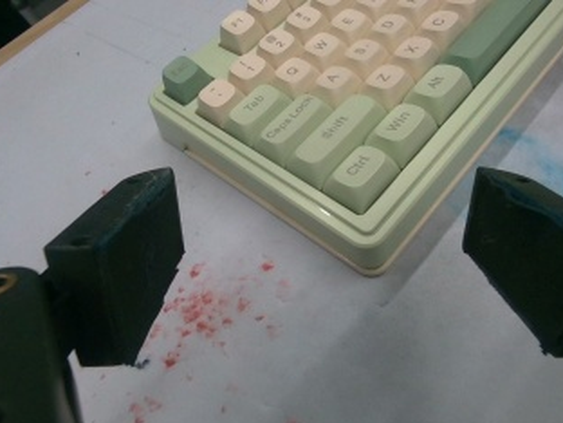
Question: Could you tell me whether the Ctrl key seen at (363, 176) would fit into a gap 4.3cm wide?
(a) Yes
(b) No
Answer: a

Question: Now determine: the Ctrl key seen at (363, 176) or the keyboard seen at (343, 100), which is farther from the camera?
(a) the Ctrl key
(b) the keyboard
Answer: b

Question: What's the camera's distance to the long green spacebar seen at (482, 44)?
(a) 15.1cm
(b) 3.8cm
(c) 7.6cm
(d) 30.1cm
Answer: a

